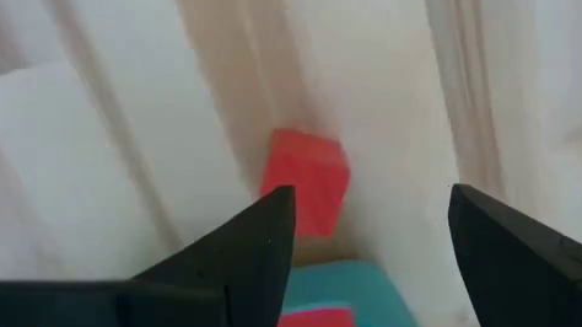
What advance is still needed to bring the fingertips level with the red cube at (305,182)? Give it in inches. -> The red cube at (305,182): 1.7 inches.
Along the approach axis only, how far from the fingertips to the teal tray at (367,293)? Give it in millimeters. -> Approx. 36 millimeters.
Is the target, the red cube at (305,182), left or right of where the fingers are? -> Left.
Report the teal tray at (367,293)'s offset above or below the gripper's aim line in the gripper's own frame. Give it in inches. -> It's 2.5 inches down.
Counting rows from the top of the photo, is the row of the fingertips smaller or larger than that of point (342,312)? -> The row number is smaller for the fingertips.
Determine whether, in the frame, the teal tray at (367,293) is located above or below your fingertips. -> In the frame, the teal tray at (367,293) is below the fingertips.
